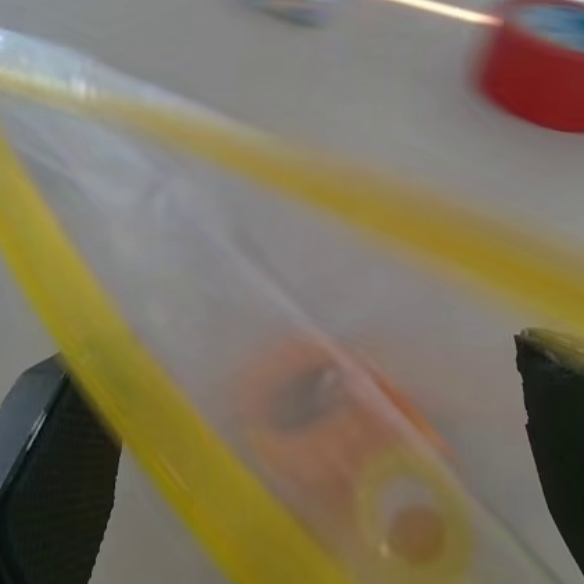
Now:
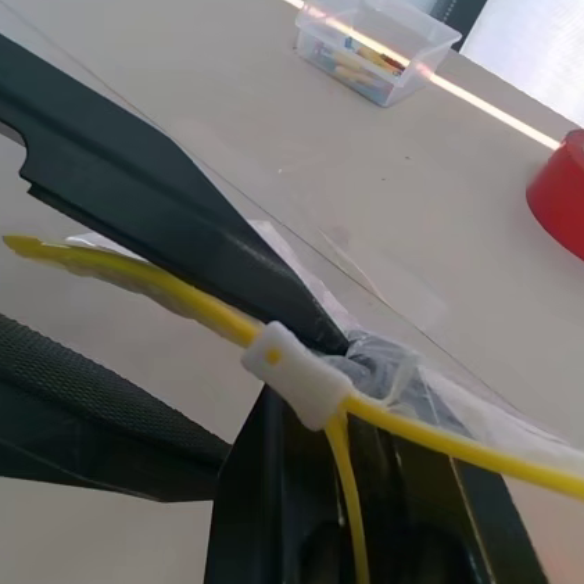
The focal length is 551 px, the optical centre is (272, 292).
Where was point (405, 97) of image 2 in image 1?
[336, 14]
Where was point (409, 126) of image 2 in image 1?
[348, 40]
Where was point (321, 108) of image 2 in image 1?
[254, 43]
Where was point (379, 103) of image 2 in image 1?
[313, 25]
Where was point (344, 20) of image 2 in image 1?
out of view
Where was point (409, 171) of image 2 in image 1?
[348, 79]
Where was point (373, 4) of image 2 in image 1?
out of view
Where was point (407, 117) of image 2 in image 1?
[345, 32]
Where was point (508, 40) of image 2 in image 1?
out of view
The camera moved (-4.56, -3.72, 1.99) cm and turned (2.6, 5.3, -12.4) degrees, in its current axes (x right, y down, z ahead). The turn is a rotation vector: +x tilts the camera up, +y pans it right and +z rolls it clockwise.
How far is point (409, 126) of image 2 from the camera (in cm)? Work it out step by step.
Match in image 1: (348, 40)
Lens distortion: small
Without the rotation = (348, 40) rotated by (-2.6, -5.3, 12.4) degrees = (344, 88)
Parallax in x = 344 - 409 = -65 px
Pixels from centre = 344 - 272 = 72 px
Depth = (focal length * move right - pixels from centre * move ahead) / parallax = (551 * (-4.56) - 72 * 1.99) / (-65) = (-2512.56 - 143.28) / (-65) = -2655.84 / (-65) = 40.9 cm
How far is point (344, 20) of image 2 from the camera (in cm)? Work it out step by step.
Match in image 1: out of view, so can't triangulate
Estimated depth ~ 45.1 cm
